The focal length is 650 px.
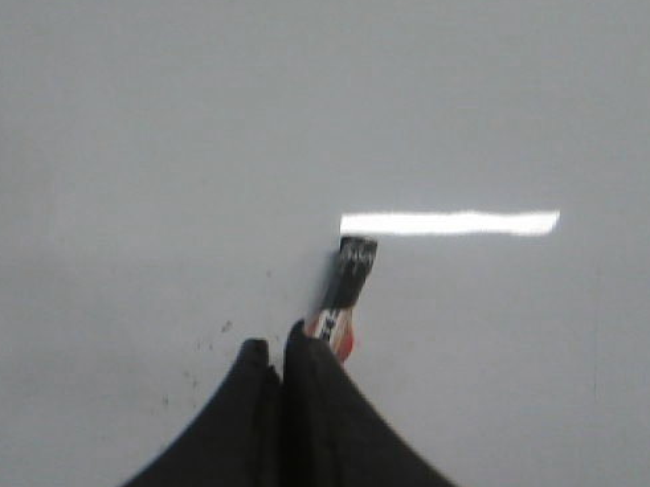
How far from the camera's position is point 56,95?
0.38 meters

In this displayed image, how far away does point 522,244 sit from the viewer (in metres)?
0.39

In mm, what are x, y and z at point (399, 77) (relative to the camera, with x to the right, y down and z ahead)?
(44, -99, 391)

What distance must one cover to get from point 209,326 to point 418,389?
0.429 feet

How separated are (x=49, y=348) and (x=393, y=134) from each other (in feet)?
0.80

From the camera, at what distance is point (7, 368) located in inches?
15.10

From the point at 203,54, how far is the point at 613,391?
31.5 centimetres

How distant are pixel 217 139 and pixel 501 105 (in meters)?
0.17

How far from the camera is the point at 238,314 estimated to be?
0.39 meters

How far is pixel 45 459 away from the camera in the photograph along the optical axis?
385mm

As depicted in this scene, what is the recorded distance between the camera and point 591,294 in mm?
396

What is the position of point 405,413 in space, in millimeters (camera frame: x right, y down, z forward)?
(48, 102, 393)

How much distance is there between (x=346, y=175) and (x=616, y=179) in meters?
0.16

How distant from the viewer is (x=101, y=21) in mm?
385

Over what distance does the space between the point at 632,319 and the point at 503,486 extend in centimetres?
12.4

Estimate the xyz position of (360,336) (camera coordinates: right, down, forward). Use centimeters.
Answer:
(2.1, 5.6, 39.1)

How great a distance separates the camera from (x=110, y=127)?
38.4cm

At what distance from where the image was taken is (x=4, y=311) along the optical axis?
383 mm
